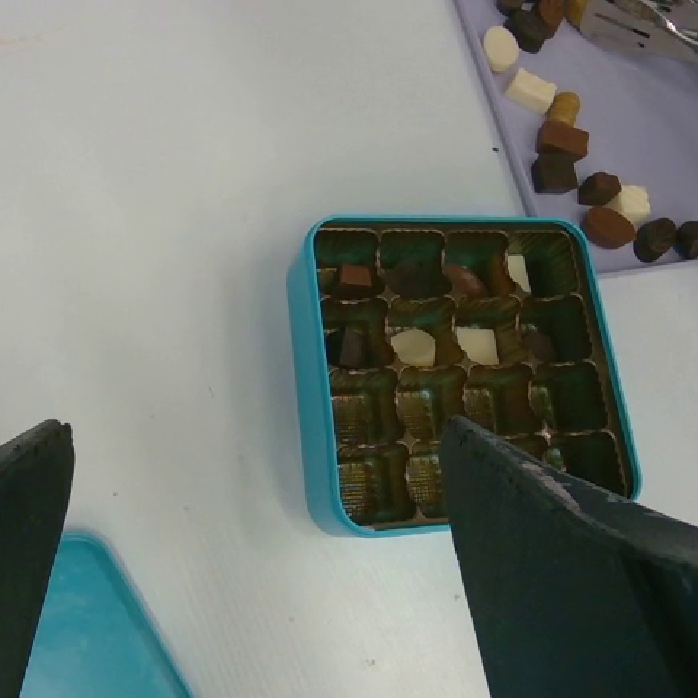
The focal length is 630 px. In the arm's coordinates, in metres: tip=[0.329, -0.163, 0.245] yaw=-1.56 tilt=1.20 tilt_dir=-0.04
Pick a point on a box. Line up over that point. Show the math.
Box: at (466, 372)
Spot straight below the gripper: (205, 505)
Error right in the picture ~ 0.151 m
Error up in the picture ~ 0.074 m
Picture right, in the arm's axes = (cos(yaw), sin(yaw)) = (cos(-1.56), sin(-1.56)) = (0.011, -1.000)
Picture up, in the arm's axes = (-sin(yaw), cos(yaw)) = (1.000, 0.011)
Move = error right * picture right + error up * picture up = 0.151 * (0.011, -1.000) + 0.074 * (1.000, 0.011) = (0.076, -0.150) m
Goal = tip + move = (0.329, -0.163) + (0.076, -0.150) = (0.405, -0.313) m
Length of the move = sqrt(0.076**2 + (-0.150)**2) = 0.168 m
Lined up already (within 0.02 m)? 0.168 >= 0.02, so no
